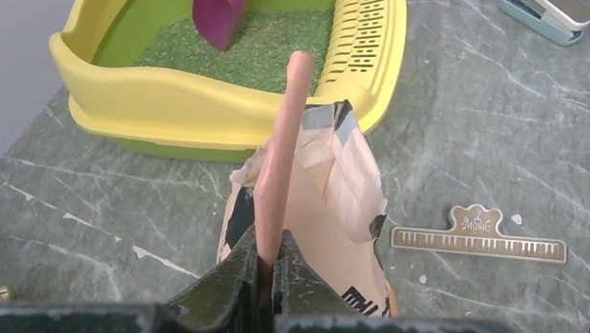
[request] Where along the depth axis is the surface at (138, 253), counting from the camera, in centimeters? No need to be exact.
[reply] roughly 45 centimeters
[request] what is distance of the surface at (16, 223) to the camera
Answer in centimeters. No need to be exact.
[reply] roughly 50 centimeters
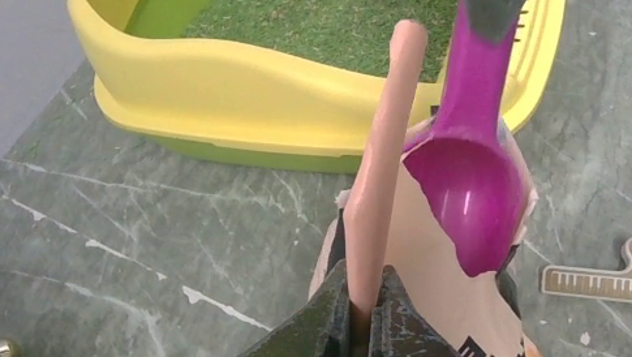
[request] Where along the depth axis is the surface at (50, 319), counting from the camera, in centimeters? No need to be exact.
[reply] roughly 49 centimeters
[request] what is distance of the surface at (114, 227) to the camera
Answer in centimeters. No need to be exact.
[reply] roughly 52 centimeters
